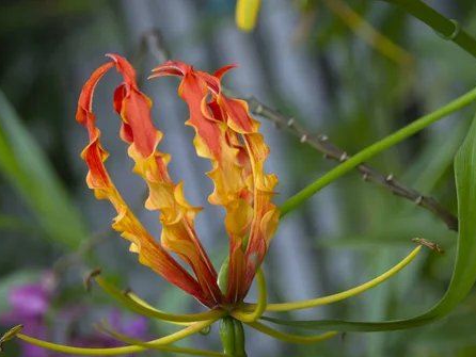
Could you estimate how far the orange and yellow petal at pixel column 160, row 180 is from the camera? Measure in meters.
Maybe 0.235m.
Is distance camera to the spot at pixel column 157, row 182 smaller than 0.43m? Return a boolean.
True
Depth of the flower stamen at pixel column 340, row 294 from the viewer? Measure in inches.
That's 9.2in.
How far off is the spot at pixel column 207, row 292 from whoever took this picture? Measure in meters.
Close to 0.243m.
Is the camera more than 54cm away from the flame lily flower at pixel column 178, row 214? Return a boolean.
False
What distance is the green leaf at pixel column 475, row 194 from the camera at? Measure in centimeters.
Depth: 24.0cm.
